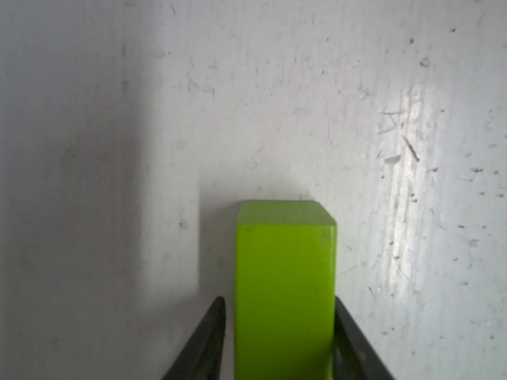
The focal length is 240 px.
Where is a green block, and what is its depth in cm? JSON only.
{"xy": [285, 232], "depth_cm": 7.0}
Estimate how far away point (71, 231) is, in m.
0.10
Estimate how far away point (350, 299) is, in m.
0.10
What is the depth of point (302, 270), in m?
0.07
